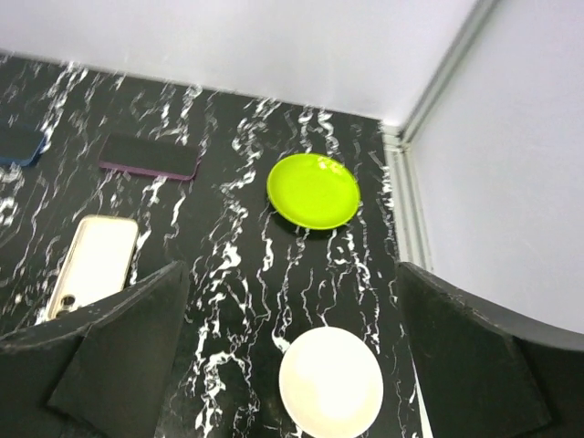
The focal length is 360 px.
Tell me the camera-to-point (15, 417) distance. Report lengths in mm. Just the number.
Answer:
61
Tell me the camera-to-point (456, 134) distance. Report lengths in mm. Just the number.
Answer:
587
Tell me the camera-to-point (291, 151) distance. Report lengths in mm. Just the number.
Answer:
640
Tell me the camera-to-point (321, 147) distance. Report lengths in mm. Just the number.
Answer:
658
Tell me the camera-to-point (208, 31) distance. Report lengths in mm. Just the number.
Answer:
600
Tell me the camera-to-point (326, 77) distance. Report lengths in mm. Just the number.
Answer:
667
